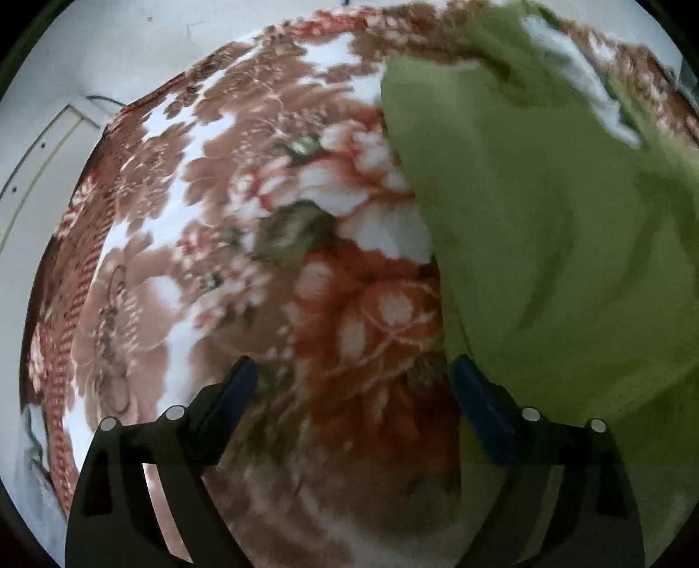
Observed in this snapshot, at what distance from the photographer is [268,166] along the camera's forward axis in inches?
8.15

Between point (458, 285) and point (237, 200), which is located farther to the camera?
point (237, 200)

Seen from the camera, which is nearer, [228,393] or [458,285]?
[228,393]

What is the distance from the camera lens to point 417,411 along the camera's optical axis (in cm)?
11.9

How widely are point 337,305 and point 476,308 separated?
0.239ft

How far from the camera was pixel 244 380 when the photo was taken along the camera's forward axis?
0.338 ft

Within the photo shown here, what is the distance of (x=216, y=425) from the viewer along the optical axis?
0.073 m

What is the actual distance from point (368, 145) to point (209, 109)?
0.984 feet

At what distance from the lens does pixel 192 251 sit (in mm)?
187

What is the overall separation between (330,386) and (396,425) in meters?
0.038

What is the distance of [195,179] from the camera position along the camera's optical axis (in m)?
0.228

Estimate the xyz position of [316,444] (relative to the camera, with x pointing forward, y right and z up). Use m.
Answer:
(0.119, -0.020, -0.078)

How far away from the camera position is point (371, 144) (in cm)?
19.3

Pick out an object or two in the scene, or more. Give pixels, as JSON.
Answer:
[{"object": "garment", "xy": [546, 219]}]

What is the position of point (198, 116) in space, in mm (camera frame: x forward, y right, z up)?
(298, -239, 265)

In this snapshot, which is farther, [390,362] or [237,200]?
[237,200]

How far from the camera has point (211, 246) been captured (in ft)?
0.608

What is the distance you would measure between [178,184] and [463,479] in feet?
1.136
